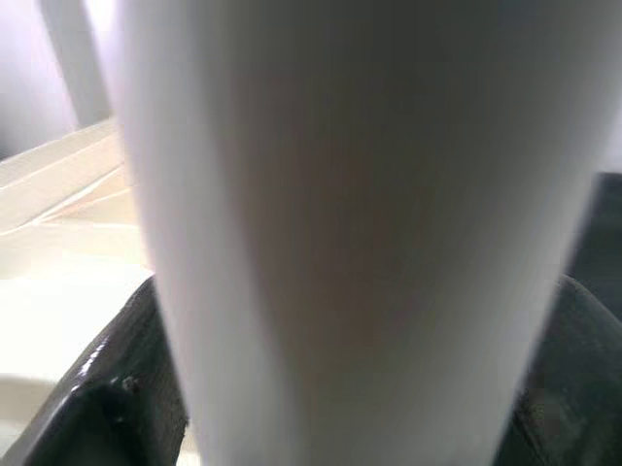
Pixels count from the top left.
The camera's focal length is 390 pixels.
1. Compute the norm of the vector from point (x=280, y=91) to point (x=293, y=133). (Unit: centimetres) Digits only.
0.4
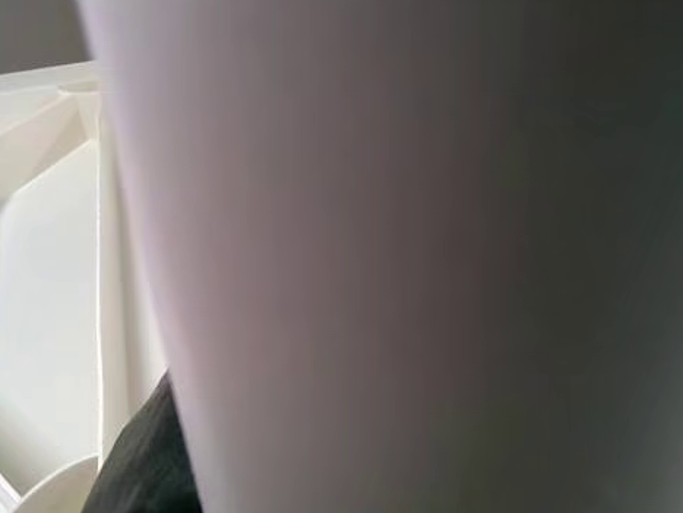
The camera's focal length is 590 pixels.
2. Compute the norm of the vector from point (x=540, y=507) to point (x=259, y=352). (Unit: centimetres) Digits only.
3.3
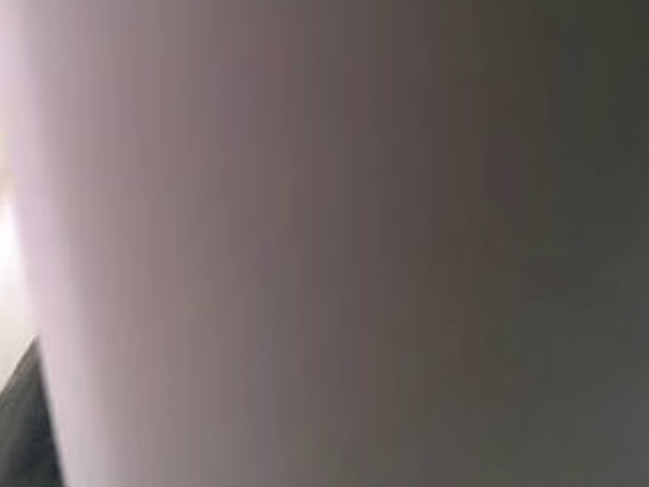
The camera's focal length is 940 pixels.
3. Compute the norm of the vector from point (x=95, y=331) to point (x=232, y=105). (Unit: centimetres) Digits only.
2.0
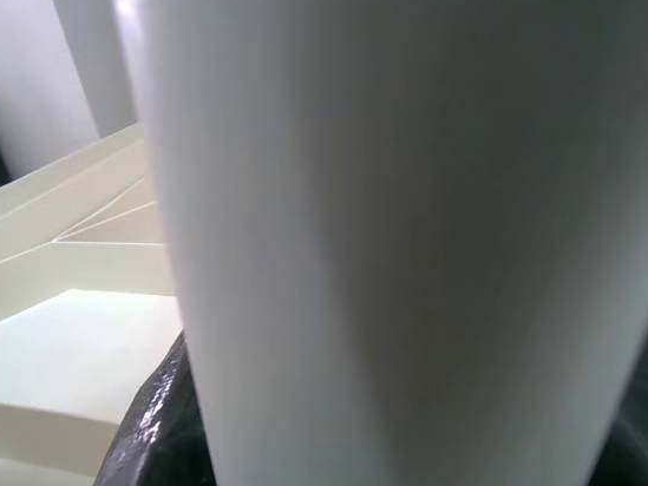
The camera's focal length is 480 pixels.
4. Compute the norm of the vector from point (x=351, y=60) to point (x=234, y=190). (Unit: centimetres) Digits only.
1.9
